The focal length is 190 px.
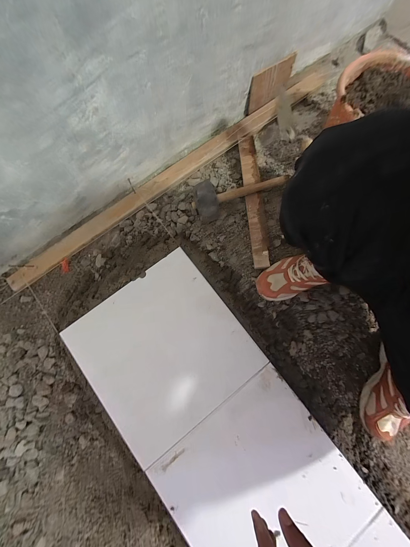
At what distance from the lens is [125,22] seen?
34.7 centimetres

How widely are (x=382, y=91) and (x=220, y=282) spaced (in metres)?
0.752

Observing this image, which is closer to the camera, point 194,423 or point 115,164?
point 194,423

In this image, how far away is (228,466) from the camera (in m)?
0.461

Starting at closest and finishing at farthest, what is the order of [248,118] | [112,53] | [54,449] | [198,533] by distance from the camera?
[112,53] → [198,533] → [54,449] → [248,118]

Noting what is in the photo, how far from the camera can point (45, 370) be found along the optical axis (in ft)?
1.834

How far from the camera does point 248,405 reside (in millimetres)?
495

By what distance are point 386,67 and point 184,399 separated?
3.601ft

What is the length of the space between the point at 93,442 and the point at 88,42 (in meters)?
0.892

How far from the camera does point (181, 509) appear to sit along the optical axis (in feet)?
1.467

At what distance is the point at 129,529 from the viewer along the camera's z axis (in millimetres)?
492

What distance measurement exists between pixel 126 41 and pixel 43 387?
0.844 m

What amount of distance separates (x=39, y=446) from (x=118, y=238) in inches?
24.32

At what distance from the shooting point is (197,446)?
18.47 inches

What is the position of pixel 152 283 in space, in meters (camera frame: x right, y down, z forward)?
(-0.152, 0.029, 0.553)

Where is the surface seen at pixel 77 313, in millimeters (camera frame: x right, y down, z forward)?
(-351, 111, 529)

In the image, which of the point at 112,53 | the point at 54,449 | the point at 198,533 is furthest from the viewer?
the point at 54,449

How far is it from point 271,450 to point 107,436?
0.426 m

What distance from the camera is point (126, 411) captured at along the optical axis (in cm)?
48.4

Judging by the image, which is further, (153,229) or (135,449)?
(153,229)

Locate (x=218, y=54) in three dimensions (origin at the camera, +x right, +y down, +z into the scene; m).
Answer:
(0.036, -0.570, 0.500)

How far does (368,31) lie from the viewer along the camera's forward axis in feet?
2.636

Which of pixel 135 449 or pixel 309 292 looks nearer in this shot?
pixel 135 449
